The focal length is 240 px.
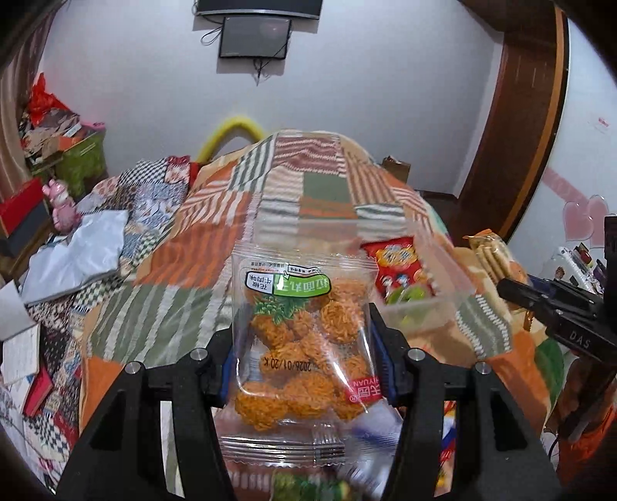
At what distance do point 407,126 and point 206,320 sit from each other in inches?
74.73

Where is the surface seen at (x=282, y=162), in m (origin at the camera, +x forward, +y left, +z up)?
(0.567, 0.068, 0.218)

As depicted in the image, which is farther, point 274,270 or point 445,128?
point 445,128

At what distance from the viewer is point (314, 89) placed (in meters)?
1.271

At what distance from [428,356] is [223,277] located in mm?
279

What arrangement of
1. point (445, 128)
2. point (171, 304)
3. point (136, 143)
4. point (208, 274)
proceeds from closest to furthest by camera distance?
point (171, 304), point (208, 274), point (136, 143), point (445, 128)

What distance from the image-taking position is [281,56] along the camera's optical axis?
40.34 inches

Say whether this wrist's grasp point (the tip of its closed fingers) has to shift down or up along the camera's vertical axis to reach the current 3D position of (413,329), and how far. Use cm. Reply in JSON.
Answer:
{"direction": "down", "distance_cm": 6.2}

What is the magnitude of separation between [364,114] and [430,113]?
618 millimetres

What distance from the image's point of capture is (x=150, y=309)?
0.242m

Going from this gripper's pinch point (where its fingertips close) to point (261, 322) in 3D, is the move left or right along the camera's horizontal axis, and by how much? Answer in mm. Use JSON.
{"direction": "left", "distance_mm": 20}

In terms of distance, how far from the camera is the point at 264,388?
0.249 ft

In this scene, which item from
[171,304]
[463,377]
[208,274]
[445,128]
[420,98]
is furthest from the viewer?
[445,128]

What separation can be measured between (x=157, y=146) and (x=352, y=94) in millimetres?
1353

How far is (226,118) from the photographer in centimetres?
127.0

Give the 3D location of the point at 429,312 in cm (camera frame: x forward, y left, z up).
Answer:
(23.4, -13.4, -7.1)

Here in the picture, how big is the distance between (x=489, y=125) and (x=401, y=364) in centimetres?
247.5

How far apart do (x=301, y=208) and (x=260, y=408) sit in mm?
414

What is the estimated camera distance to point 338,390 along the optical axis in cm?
7.7

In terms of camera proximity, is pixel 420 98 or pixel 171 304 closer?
pixel 171 304

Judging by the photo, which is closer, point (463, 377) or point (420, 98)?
point (463, 377)

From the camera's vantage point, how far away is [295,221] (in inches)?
16.92

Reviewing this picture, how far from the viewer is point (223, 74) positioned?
1.072 meters

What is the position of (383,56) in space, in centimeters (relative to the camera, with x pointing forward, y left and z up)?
(116.2, -50.9, 131.0)

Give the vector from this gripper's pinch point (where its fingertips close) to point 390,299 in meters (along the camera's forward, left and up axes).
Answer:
(0.151, -0.102, -0.029)

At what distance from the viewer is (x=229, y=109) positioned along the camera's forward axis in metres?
1.233

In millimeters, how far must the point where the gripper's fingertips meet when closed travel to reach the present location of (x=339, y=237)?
288
